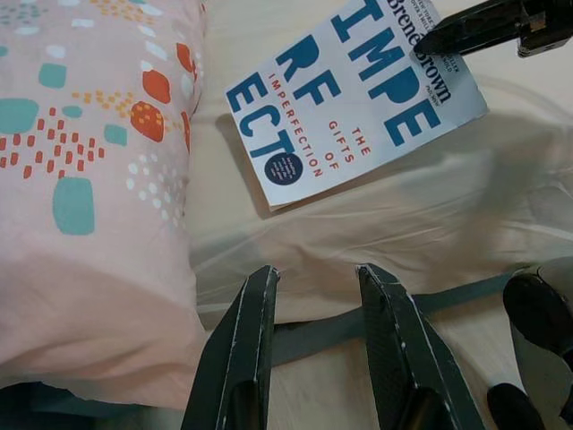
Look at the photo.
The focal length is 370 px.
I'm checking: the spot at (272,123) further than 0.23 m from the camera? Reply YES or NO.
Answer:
YES.
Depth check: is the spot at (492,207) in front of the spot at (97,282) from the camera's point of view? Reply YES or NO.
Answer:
NO.
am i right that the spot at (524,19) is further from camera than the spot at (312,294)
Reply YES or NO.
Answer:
NO.
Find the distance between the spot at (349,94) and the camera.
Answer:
~0.33 m.
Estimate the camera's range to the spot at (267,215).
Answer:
~0.34 m.
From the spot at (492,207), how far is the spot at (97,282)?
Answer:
~0.37 m.
